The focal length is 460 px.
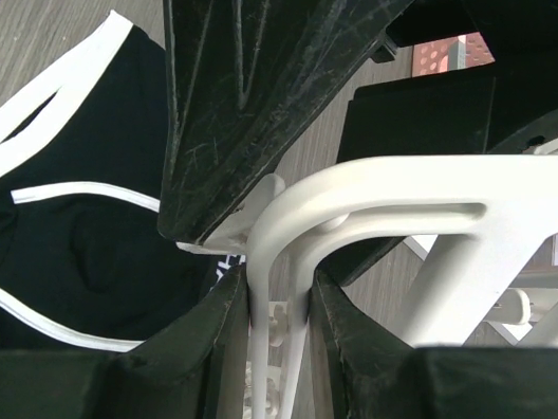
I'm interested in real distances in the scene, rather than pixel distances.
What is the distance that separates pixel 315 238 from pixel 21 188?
269mm

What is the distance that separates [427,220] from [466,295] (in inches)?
1.55

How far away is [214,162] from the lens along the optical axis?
0.352 feet

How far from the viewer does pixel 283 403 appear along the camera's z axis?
0.546 ft

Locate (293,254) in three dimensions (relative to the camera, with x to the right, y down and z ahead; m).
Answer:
(0.004, 0.012, 0.121)

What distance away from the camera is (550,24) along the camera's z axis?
0.408ft

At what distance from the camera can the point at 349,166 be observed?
0.345ft

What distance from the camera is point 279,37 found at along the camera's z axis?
100 millimetres

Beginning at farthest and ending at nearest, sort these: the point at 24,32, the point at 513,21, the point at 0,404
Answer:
the point at 24,32, the point at 513,21, the point at 0,404

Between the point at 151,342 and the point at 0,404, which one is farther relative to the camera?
the point at 151,342

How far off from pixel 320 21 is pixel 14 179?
0.945 feet

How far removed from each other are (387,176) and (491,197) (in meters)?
0.025

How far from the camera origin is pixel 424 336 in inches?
5.99

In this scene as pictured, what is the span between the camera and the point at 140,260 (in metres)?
0.346

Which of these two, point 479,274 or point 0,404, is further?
point 479,274

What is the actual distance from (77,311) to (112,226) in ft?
0.211

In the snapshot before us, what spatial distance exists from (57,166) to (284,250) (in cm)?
25.9

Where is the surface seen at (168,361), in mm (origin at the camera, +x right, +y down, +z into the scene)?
(-18, 25, 74)

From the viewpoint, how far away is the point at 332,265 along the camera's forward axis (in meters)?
0.156

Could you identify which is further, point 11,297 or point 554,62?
point 11,297

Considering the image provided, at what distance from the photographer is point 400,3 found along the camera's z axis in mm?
88

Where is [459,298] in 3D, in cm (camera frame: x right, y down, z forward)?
(5.5, 2.7, 13.7)

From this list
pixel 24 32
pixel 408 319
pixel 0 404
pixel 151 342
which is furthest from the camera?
pixel 24 32
